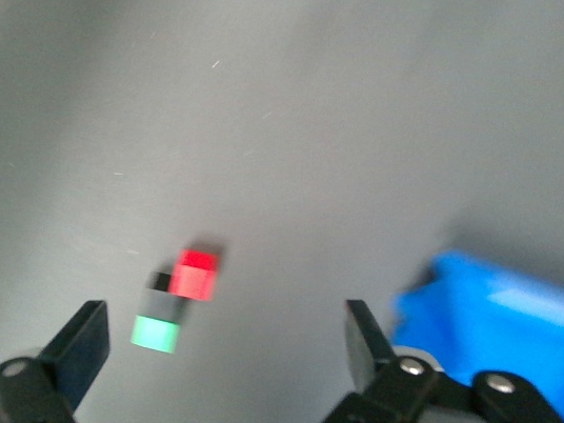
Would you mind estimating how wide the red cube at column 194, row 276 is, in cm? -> approx. 4.2 cm
